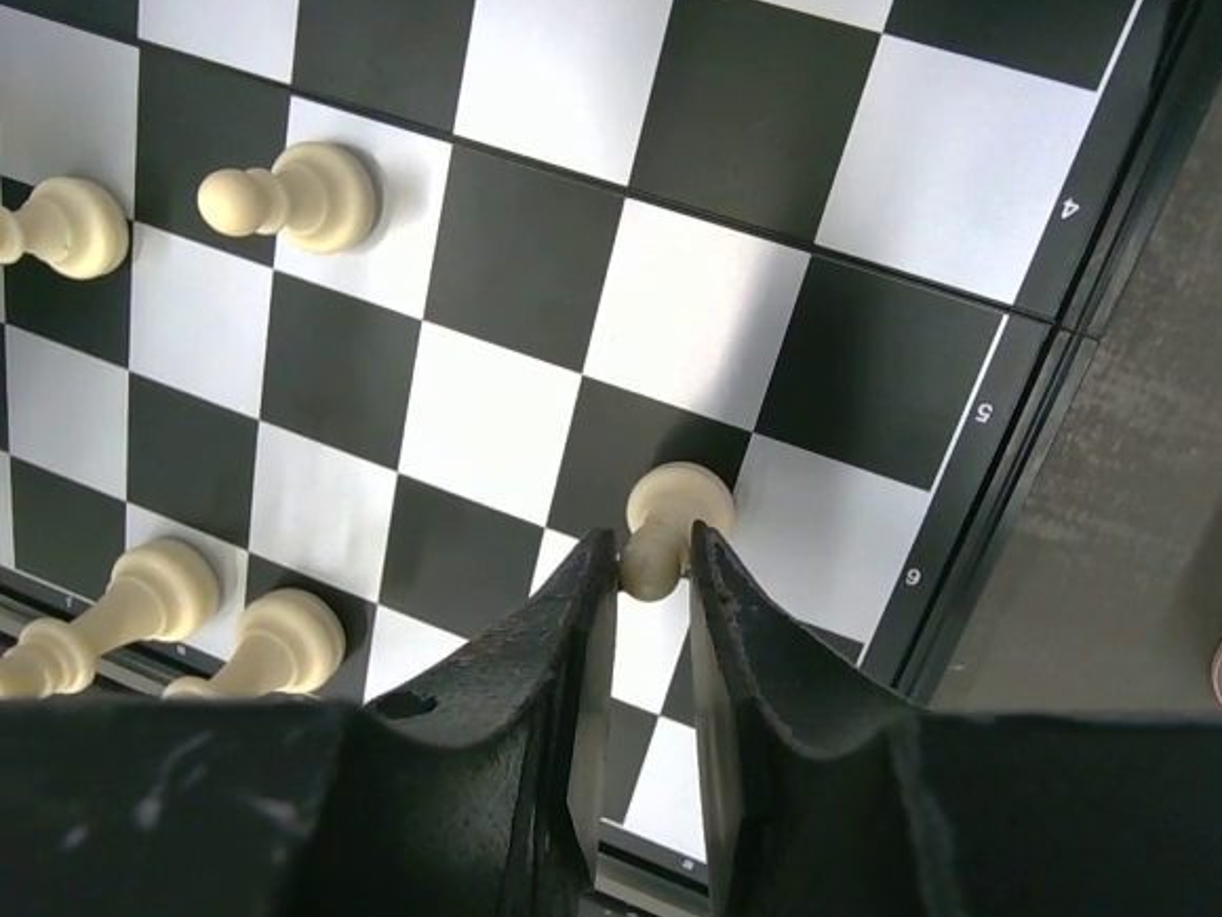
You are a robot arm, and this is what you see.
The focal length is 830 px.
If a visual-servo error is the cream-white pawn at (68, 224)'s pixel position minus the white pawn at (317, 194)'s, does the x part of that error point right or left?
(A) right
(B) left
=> B
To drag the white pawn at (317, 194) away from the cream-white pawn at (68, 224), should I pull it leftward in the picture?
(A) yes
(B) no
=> B
